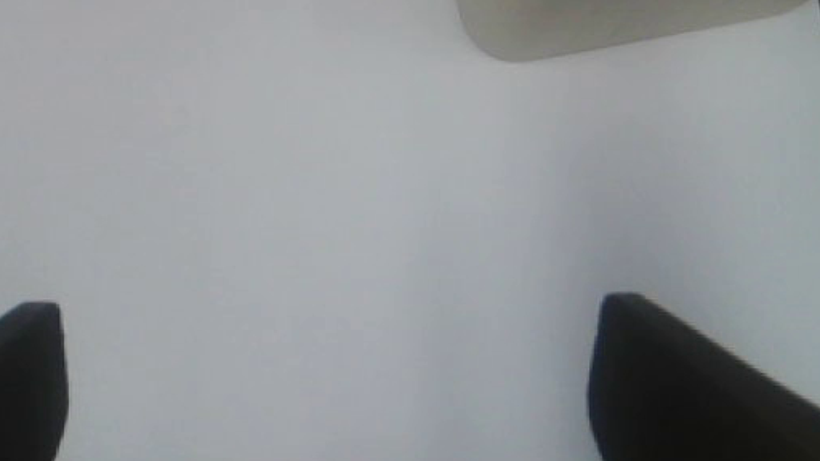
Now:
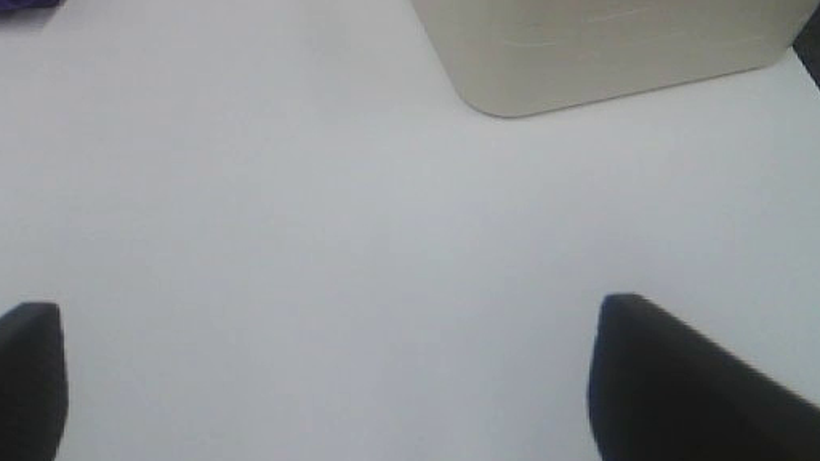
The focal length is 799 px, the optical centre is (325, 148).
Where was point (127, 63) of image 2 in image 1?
out of view
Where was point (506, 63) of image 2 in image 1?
[516, 28]
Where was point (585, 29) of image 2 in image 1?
[601, 8]
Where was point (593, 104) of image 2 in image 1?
[600, 46]
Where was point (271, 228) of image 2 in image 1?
[269, 173]
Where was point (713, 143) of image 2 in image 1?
[709, 100]
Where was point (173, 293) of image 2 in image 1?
[177, 237]
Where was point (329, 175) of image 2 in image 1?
[328, 116]
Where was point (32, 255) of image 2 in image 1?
[45, 189]
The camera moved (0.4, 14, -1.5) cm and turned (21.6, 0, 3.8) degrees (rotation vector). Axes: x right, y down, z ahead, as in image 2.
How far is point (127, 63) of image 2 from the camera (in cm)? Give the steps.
Same point in image 1: out of view, so can't triangulate
Depth by eye ≈ 51.5 cm
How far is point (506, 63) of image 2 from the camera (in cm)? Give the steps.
Same point in image 1: (516, 28)
Lens distortion: small
Without the rotation = (516, 28) rotated by (-21.6, 0, -3.8) degrees = (520, 320)
Disparity in y = 320 − 63 = 257 px
Pixels from centre = 320 − 148 = 172 px
Depth = (focal length × move down − pixels from centre × move ahead) / disparity = (799 × 14 − 172 × (-1.5)) / 257 = (11186 − (-258)) / 257 = 11444 / 257 = 44.5 cm
